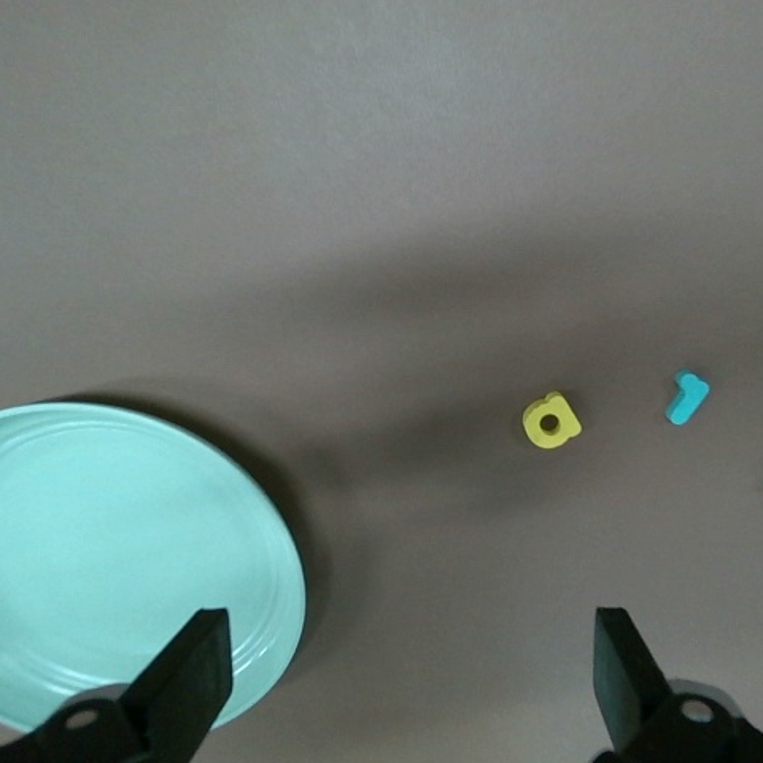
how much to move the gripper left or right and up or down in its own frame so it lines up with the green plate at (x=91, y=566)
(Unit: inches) left: 7.0 inches; down: 1.7 inches
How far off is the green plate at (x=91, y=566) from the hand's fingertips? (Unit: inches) 9.3 inches
